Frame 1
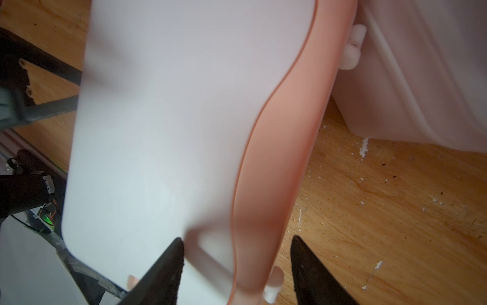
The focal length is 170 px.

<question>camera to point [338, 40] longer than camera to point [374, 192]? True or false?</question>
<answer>false</answer>
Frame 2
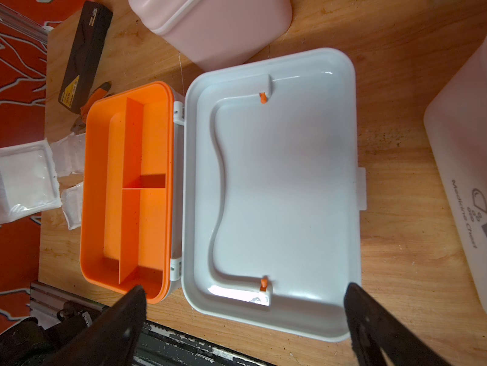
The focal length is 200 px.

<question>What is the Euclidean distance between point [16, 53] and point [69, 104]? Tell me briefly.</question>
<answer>32.8cm</answer>
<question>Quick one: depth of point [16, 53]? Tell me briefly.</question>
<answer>Roughly 62.6cm.</answer>
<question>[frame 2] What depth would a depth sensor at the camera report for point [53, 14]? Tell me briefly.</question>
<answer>Close to 61.5cm.</answer>
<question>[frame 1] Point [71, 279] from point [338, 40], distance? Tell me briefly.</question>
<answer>Roughly 56.2cm in a straight line.</answer>
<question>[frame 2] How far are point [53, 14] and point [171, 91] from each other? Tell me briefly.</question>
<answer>Somewhere around 74.1cm.</answer>
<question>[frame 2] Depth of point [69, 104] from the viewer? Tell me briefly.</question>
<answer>It's about 52.1cm away.</answer>
